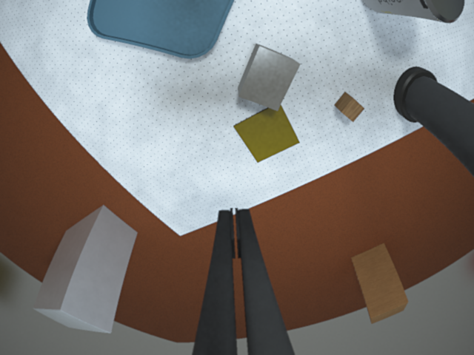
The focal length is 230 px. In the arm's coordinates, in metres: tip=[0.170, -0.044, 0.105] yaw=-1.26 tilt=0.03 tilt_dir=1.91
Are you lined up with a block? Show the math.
Block: at (267, 77)
Spot straight below the gripper: (232, 95)
Offset right in the picture ≈ 0.040 m
Offset up in the picture ≈ 0.033 m
Picture right, in the arm's axes = (cos(yaw), sin(yaw)) = (cos(-1.26), sin(-1.26)) = (0.306, -0.952)
Picture up, in the arm's axes = (-sin(yaw), cos(yaw)) = (0.952, 0.306)
Move = offset right · picture right + offset up · picture up = 0.040 · (0.306, -0.952) + 0.033 · (0.952, 0.306) = (0.044, -0.028) m
Target = tip + move = (0.170, -0.044) + (0.044, -0.028) = (0.214, -0.072) m
Distance to move = √(0.044² + (-0.028)²) = 0.052 m
Lined up (within 0.02 m)? 0.052 ≥ 0.02, so no
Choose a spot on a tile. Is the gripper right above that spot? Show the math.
Tile: at (266, 133)
Spot straight below the gripper: (232, 95)
Offset right in the picture ≈ 0.046 m
Offset up in the picture ≈ -0.056 m
Picture right, in the arm's axes = (cos(yaw), sin(yaw)) = (cos(-1.26), sin(-1.26)) = (0.306, -0.952)
Picture up, in the arm's axes = (-sin(yaw), cos(yaw)) = (0.952, 0.306)
Move = offset right · picture right + offset up · picture up = 0.046 · (0.306, -0.952) + (-0.056) · (0.952, 0.306) = (-0.039, -0.061) m
Target = tip + move = (0.170, -0.044) + (-0.039, -0.061) = (0.131, -0.105) m
Distance to move = √((-0.039)² + (-0.061)²) = 0.072 m
Lined up (within 0.02 m)? 0.072 ≥ 0.02, so no
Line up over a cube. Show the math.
Cube: at (349, 106)
Spot straight below the gripper: (232, 95)
Offset right in the picture ≈ 0.152 m
Offset up in the picture ≈ -0.004 m
Picture right, in the arm's axes = (cos(yaw), sin(yaw)) = (cos(-1.26), sin(-1.26)) = (0.306, -0.952)
Picture up, in the arm's axes = (-sin(yaw), cos(yaw)) = (0.952, 0.306)
Move = offset right · picture right + offset up · picture up = 0.152 · (0.306, -0.952) + (-0.004) · (0.952, 0.306) = (0.043, -0.146) m
Target = tip + move = (0.170, -0.044) + (0.043, -0.146) = (0.213, -0.190) m
Distance to move = √(0.043² + (-0.146)²) = 0.152 m
Lined up before the move (within 0.02 m)? 0.152 ≥ 0.02, so no
